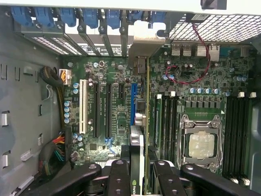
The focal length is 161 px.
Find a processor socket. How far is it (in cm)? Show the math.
Location: (202, 145)
Opposite edges: (177, 142), (221, 143)
Span in the image = √((221 - 177)² + (143 - 142)²) = 44 px
Actual span ≈ 7.6 cm
Distance = focal length × actual span / span in the image = 161 × 7.6 / 44 = 27.8 cm
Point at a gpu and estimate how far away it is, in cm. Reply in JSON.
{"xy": [137, 142], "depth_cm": 12.8}
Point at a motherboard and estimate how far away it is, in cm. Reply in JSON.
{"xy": [118, 110], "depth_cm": 26.9}
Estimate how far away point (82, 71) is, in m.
0.263
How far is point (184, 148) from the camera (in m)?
0.271
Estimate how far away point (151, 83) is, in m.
0.268
